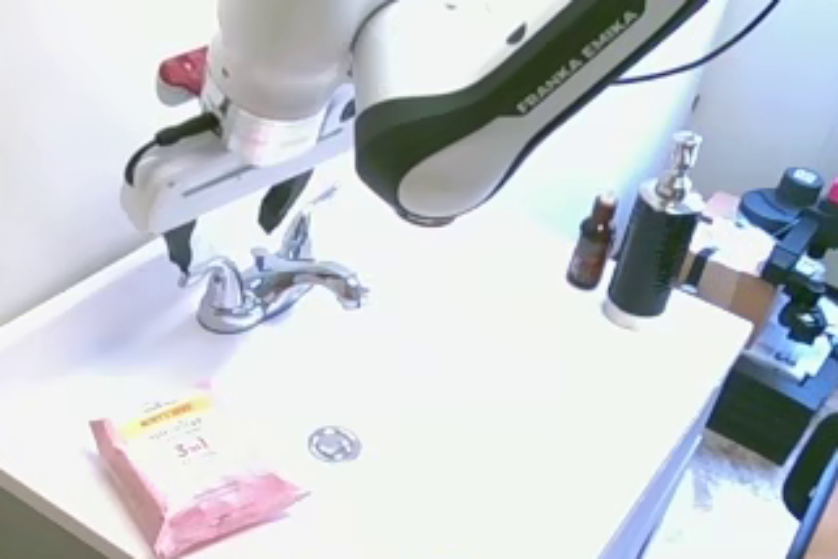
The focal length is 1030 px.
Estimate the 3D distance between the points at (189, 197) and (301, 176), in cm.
12.9
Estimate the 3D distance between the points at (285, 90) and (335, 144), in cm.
15.5
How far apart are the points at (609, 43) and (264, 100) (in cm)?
22.9
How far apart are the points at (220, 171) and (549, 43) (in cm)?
28.2
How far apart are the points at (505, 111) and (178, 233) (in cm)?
31.8
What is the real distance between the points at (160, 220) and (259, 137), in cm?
10.3
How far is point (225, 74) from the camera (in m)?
0.665
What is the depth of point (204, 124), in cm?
69.8
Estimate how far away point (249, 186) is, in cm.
78.1
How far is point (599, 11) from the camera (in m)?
0.534
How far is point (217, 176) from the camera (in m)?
0.743
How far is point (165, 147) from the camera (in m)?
0.686
